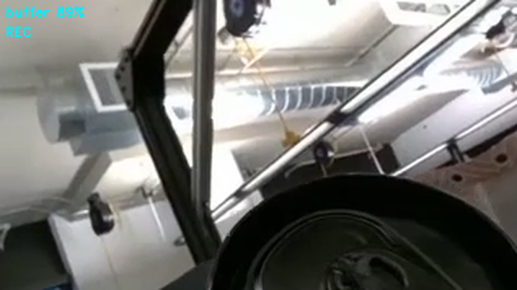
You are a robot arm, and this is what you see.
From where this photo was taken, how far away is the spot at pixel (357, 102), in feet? 9.0
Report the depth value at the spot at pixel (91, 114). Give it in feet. 7.6
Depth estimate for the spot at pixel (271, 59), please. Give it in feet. 9.8
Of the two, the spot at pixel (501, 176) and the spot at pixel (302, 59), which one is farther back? spot at pixel (302, 59)
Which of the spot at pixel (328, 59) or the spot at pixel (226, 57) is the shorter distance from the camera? spot at pixel (226, 57)
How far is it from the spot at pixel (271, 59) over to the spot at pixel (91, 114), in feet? 3.6
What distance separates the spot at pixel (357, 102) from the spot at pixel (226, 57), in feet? 2.3
